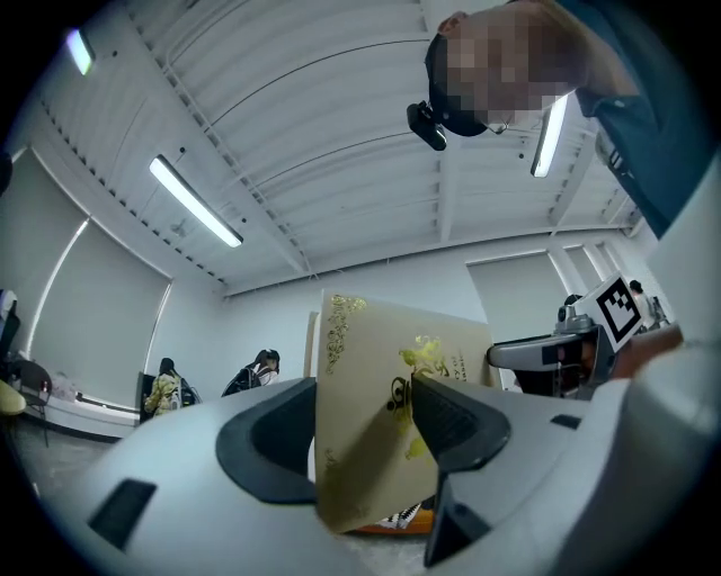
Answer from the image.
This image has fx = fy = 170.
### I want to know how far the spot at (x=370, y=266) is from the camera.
2.17 meters

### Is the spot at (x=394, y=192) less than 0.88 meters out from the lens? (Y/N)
N

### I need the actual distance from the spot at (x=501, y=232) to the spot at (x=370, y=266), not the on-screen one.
1.71 meters

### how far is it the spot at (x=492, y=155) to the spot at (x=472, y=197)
0.47 meters

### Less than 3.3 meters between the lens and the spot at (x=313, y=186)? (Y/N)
Y

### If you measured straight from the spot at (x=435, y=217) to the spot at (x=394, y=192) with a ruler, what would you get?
0.57 meters

